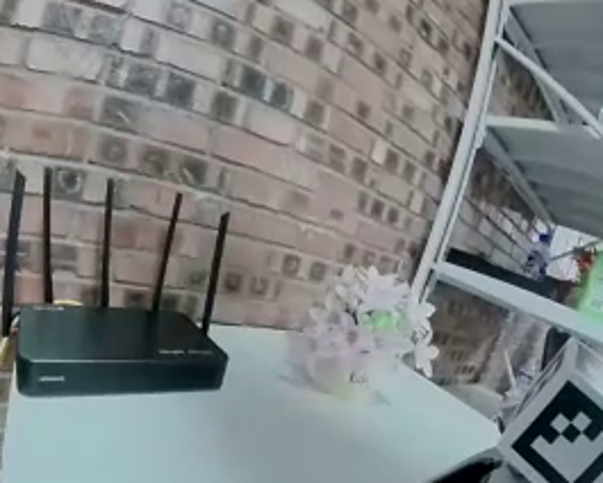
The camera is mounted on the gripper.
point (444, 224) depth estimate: 96.5 centimeters
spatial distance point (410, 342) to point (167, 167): 47.0 centimeters
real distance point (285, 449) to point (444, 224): 80.6 centimeters
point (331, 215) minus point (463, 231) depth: -35.7 centimeters
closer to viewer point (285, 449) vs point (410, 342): point (285, 449)
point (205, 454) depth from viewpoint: 26.8 centimeters
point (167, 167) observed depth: 56.2 centimeters
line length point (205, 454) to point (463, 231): 110.4 centimeters
